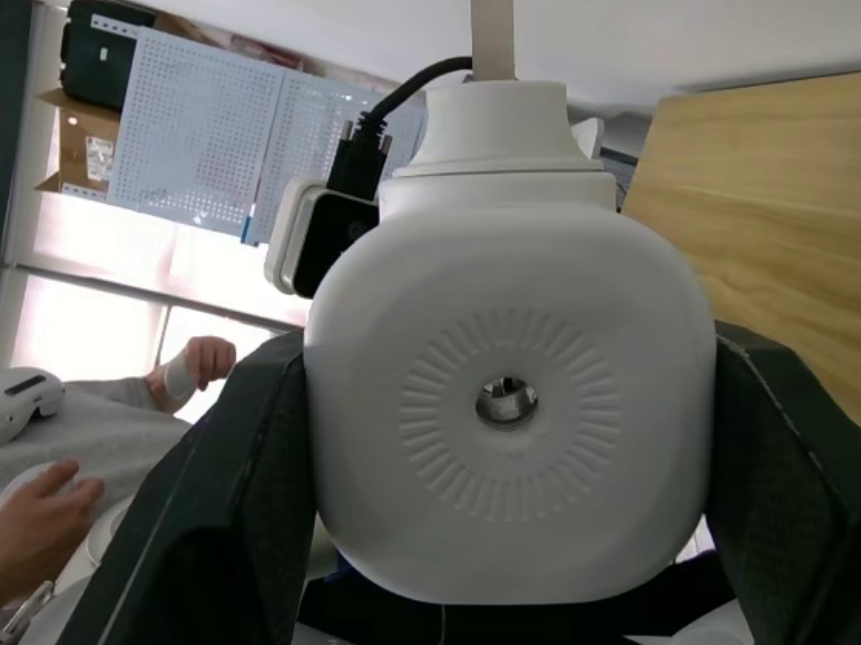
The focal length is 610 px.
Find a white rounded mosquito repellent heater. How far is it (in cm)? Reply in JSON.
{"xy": [511, 352], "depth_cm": 8.0}
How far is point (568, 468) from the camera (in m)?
0.083
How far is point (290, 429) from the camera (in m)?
0.075
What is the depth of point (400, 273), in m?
0.078
